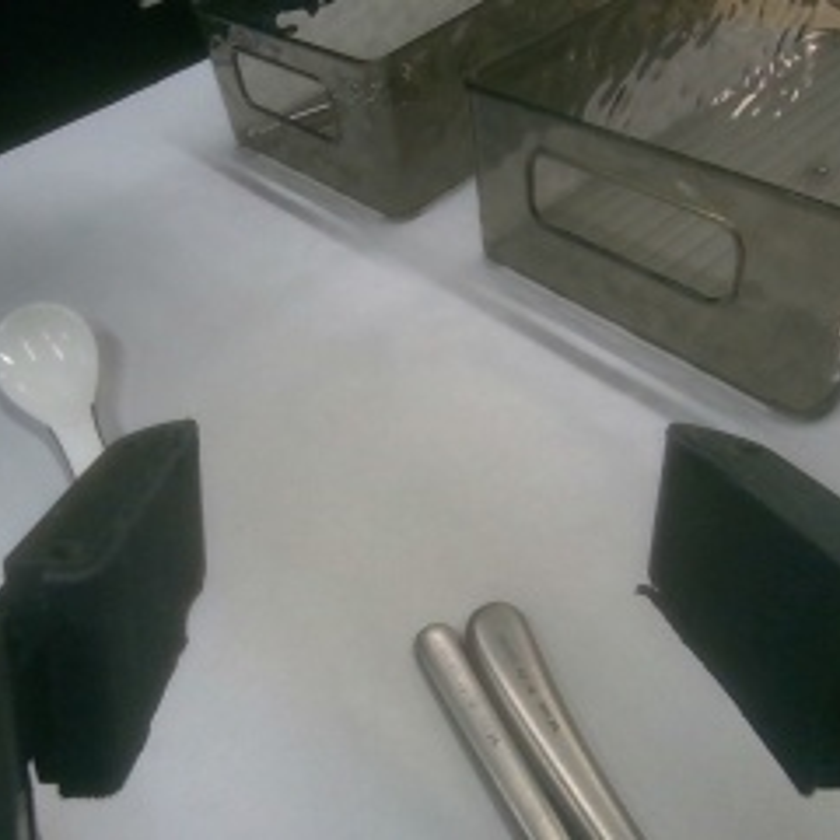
> Width of the spoon at column 47, row 358 please. Give it in centimetres.
3.9
